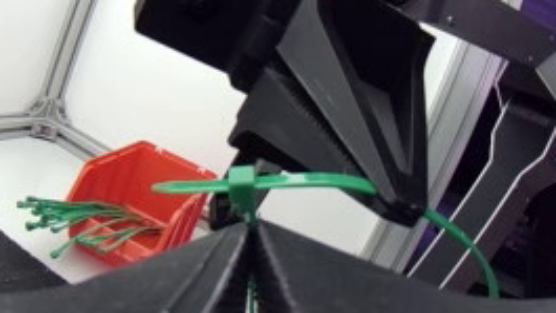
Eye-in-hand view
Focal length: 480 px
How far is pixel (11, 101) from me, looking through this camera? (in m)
I'd estimate 0.842 meters.
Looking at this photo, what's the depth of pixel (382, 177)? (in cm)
About 10.9 centimeters from the camera.
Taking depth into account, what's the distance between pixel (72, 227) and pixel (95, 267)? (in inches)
About 2.7 inches.
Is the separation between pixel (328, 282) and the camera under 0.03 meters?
no
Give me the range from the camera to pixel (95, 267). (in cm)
Looks like 59.2 centimeters.
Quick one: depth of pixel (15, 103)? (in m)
Approximately 0.857 meters.
